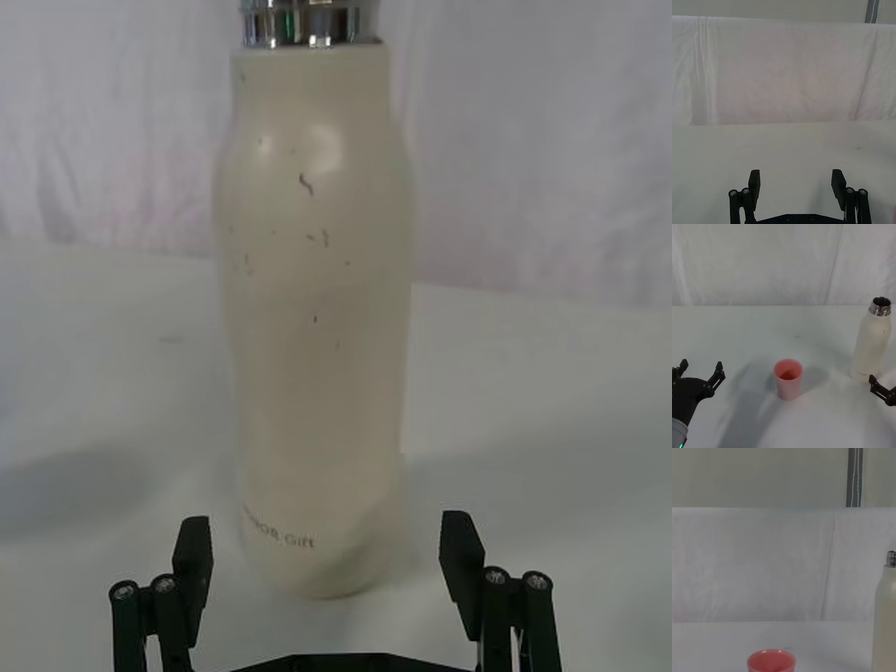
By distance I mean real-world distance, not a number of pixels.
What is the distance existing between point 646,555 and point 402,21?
0.444m

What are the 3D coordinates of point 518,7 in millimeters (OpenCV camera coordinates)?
(146, -263, 472)

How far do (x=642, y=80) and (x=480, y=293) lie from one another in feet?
0.676

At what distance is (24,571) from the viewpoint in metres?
0.247

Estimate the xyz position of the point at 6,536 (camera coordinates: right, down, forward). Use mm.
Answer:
(-158, 96, 265)

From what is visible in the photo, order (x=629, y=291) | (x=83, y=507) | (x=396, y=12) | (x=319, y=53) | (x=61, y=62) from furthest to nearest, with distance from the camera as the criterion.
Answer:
(x=61, y=62) → (x=629, y=291) → (x=396, y=12) → (x=83, y=507) → (x=319, y=53)

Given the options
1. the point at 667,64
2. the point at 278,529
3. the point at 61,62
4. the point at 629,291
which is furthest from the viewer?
the point at 61,62

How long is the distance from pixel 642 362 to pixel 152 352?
13.75 inches

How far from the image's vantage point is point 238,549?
0.854 ft

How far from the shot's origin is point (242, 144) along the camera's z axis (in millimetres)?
156

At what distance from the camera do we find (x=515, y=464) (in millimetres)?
314

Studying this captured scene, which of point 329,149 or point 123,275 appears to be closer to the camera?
point 329,149

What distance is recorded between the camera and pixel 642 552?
0.261m

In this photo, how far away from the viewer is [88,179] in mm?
673

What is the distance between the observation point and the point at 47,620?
225mm

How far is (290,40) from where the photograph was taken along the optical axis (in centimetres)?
14.8

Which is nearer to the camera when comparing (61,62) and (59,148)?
(61,62)

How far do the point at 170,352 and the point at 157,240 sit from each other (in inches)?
11.96

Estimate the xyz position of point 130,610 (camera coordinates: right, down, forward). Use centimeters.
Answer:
(-5.1, 6.9, 14.0)

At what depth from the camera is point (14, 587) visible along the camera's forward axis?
23.9 cm

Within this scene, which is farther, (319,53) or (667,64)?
(667,64)

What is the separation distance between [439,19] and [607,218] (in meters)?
0.225

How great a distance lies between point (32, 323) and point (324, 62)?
1.351 ft
